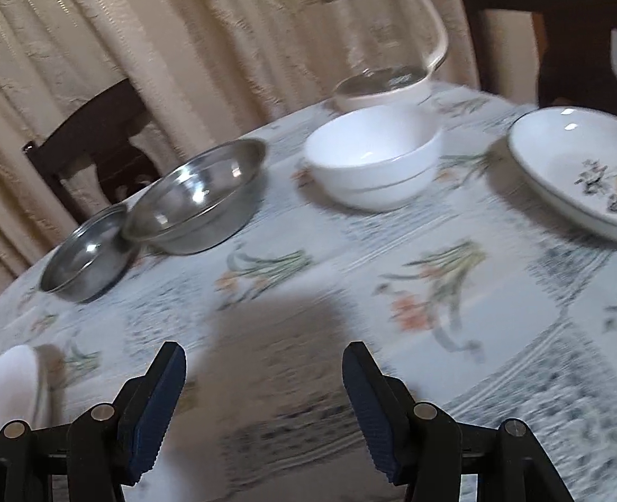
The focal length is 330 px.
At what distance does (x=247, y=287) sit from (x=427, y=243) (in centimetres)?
13.3

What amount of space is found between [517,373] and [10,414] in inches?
17.21

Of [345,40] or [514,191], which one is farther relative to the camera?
[345,40]

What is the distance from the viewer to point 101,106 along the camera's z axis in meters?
0.58

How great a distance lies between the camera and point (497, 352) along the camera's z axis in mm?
140

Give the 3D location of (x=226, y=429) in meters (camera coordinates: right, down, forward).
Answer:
(-0.043, 0.099, 0.156)

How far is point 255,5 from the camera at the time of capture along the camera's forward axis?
58.8cm

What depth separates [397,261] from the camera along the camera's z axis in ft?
0.68

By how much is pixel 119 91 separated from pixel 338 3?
20.78 inches

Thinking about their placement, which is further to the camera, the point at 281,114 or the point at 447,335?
the point at 281,114

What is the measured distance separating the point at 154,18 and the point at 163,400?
647 millimetres

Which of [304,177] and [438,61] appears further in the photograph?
[438,61]

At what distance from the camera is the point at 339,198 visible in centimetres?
24.2

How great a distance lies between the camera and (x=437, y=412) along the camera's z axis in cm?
7.4

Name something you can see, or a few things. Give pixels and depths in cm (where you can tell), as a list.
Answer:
- white bowl [373,166]: 19.9 cm
- glass kettle [381,44]
- shallow flowered plate [598,176]

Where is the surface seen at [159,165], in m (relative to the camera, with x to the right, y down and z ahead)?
(-0.361, -0.215, 0.723)

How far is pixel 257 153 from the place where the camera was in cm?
30.6

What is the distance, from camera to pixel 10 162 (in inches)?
21.72
